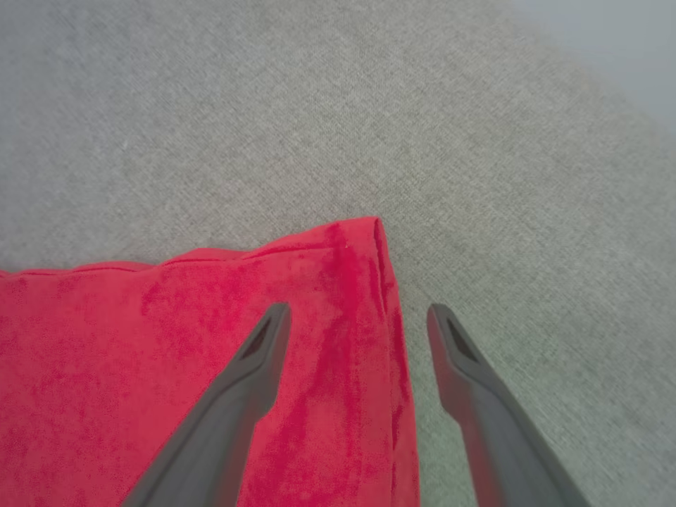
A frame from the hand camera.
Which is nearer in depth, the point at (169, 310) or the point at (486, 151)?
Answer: the point at (169, 310)
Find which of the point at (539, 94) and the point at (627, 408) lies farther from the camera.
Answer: the point at (539, 94)
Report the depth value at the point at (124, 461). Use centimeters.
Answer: 13.6 cm
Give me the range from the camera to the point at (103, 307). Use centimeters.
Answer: 14.8 cm
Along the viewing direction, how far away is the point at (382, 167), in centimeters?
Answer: 16.8 cm
